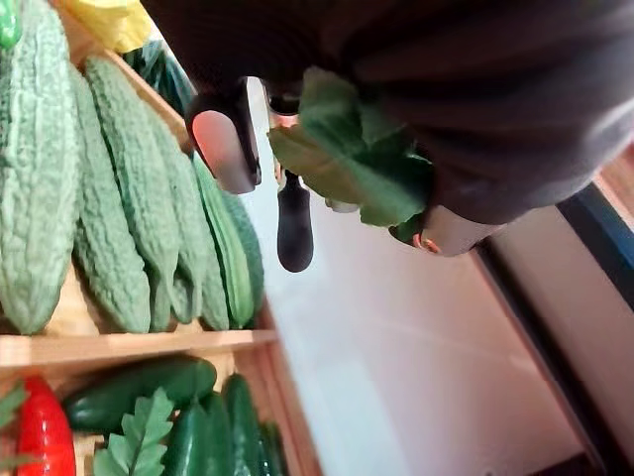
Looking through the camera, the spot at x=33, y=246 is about 164 millimetres away.
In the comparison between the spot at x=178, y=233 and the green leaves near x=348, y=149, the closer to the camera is the green leaves near x=348, y=149.
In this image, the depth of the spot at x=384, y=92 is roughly 60 millimetres.
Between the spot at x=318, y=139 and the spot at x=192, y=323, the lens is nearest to the spot at x=318, y=139.
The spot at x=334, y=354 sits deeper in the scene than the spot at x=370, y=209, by 390 millimetres.
